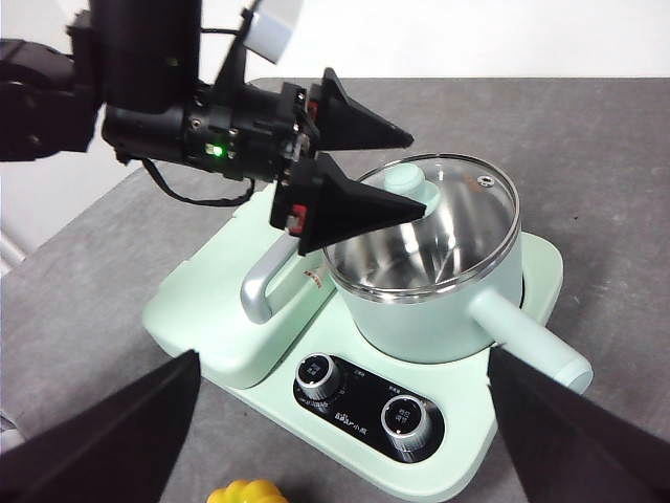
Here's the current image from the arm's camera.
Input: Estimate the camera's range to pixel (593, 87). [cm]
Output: 66.2 cm.
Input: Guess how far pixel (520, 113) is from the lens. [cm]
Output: 67.2 cm.
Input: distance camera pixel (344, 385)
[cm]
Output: 38.2 cm.
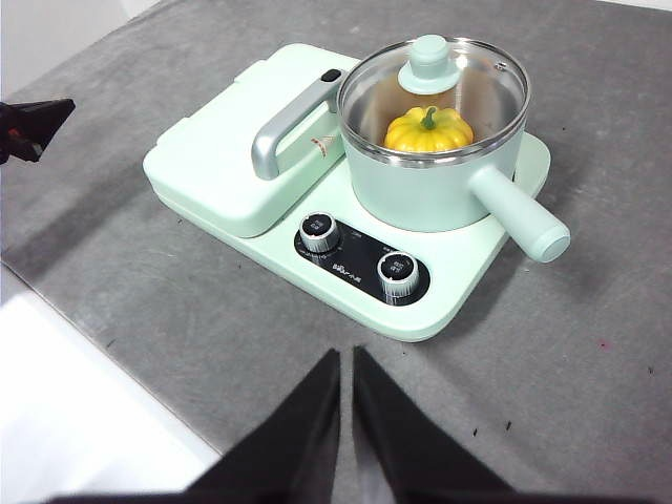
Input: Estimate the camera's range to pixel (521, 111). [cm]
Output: 35.9 cm.
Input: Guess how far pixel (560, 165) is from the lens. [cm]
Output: 51.5 cm.
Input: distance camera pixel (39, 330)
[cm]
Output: 48.2 cm.
